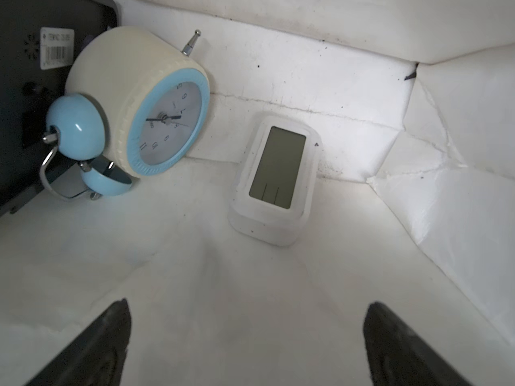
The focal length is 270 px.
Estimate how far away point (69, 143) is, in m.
0.138
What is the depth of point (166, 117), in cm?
18.2
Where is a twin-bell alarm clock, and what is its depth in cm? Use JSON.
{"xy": [126, 119], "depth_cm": 14.6}
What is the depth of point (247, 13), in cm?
19.7
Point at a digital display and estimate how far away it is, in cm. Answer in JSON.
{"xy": [274, 182], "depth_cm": 18.6}
